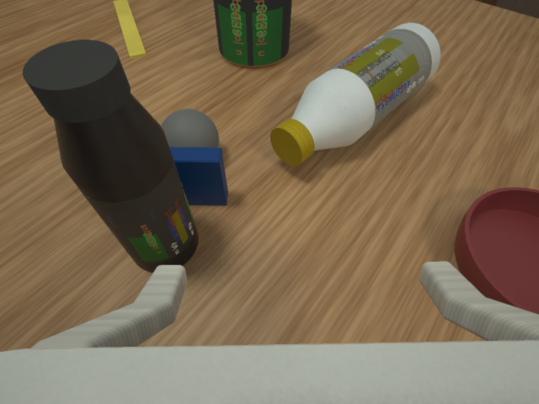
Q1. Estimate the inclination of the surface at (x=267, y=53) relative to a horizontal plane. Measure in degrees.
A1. 90 degrees

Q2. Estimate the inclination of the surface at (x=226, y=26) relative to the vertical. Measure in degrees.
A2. 0 degrees

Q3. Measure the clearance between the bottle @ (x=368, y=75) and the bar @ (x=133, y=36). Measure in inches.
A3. 7 inches

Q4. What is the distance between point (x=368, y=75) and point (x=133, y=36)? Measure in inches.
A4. 11 inches

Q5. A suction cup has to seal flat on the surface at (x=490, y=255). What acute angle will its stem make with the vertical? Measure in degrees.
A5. 0 degrees

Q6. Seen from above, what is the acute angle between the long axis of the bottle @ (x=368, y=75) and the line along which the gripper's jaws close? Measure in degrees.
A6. 44 degrees

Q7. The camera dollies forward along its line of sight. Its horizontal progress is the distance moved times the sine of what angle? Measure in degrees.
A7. 36 degrees

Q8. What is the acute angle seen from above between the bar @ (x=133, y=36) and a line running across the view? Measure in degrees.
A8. 67 degrees

